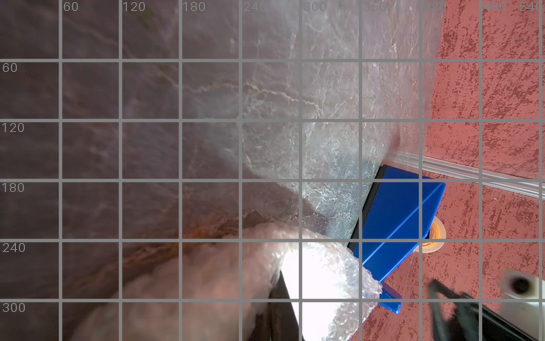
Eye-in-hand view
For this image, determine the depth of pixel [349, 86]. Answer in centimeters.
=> 12.9
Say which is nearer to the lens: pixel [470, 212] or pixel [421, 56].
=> pixel [421, 56]
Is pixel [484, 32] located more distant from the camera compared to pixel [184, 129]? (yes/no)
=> Yes.
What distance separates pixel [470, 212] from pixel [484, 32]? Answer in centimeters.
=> 53.1
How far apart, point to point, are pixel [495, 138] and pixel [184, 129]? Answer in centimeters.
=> 68.7
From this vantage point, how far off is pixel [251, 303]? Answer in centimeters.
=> 6.4
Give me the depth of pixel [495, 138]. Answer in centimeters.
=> 45.2
